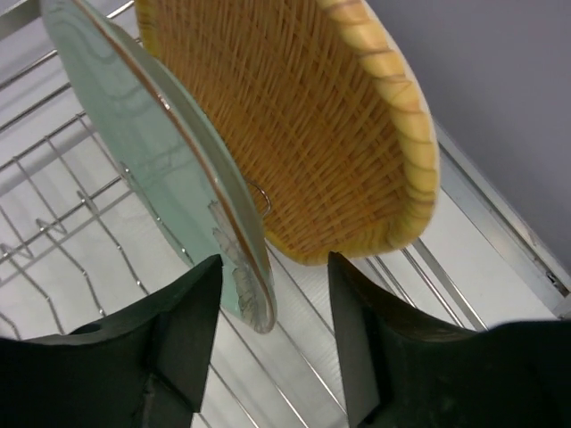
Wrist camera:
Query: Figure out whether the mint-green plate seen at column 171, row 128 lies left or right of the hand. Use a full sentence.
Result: To line up with the mint-green plate seen at column 171, row 128, the gripper must shift left.
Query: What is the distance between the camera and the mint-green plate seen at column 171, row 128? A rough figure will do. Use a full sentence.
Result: The distance between the lens and the mint-green plate seen at column 171, row 128 is 4 in.
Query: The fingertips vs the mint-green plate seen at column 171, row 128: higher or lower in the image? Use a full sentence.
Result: The fingertips are lower in the image.
